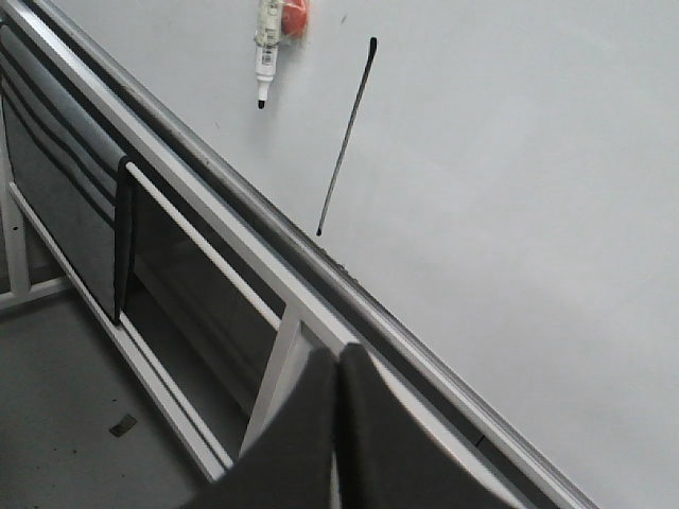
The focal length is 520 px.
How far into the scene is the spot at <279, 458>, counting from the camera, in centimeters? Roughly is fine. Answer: In this image, the depth of the spot at <279, 458> is roughly 7 cm.
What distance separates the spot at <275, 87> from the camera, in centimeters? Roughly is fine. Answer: The spot at <275, 87> appears at a camera distance of 39 cm.
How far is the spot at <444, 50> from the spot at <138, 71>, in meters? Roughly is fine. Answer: The spot at <138, 71> lies at a distance from the spot at <444, 50> of about 0.36 m.
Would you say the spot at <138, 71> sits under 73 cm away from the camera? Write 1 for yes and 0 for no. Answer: 1
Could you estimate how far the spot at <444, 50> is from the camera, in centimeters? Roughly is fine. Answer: The spot at <444, 50> appears at a camera distance of 29 cm.
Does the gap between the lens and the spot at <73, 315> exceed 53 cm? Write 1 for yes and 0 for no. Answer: 1
